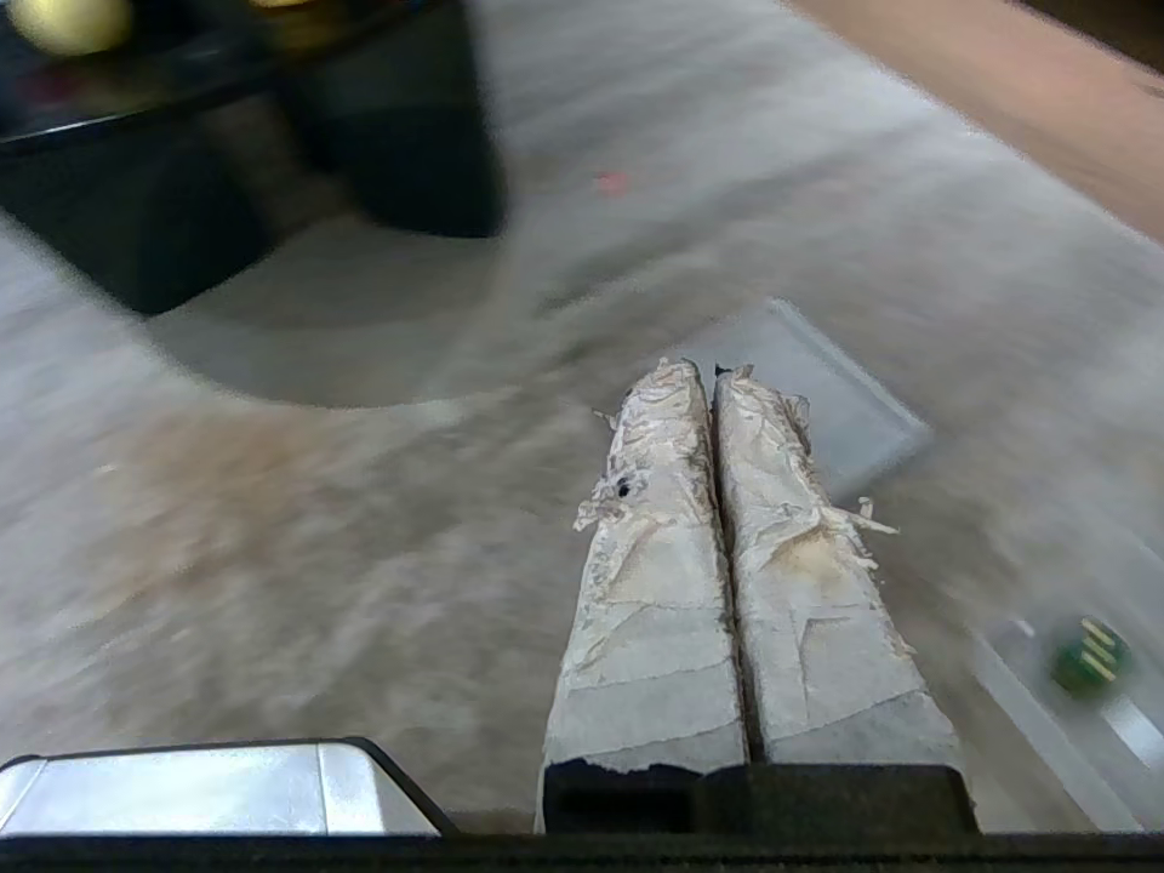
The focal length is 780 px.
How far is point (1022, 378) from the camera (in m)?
0.837
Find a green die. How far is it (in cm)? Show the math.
Pixel: (1088, 657)
Edge pixels: (1066, 692), (1113, 632)
Span in pixels = sqrt((1113 - 1066)^2 + (692 - 632)^2) = 76 px
Physical span ≈ 6.7 cm
Depth = focal length * physical span / span in pixels = 780 * 6.7 / 76 = 68.8 cm
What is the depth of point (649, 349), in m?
0.951
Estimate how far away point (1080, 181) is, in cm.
100.2
